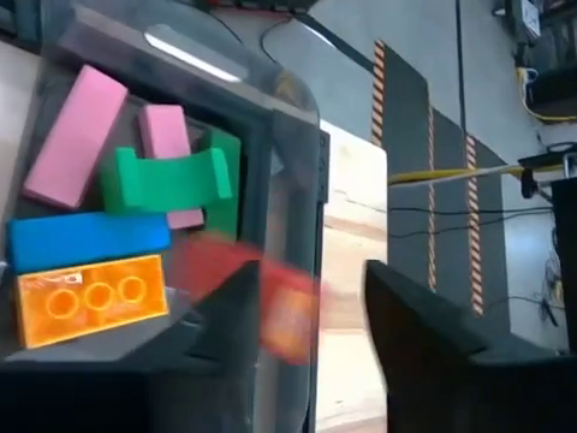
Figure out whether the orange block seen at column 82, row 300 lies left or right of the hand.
Left
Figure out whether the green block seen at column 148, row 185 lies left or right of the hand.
Left
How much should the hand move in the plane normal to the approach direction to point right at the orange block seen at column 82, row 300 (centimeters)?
10.7cm left, 4.8cm down
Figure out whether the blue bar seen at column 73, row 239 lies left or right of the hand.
Left
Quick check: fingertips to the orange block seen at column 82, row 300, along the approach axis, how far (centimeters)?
Approximately 6.3cm
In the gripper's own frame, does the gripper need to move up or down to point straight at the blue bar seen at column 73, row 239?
Down
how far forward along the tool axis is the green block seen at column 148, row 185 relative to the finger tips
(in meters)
Approximately 0.110m
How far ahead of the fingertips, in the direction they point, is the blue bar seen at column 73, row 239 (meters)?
Approximately 0.079m
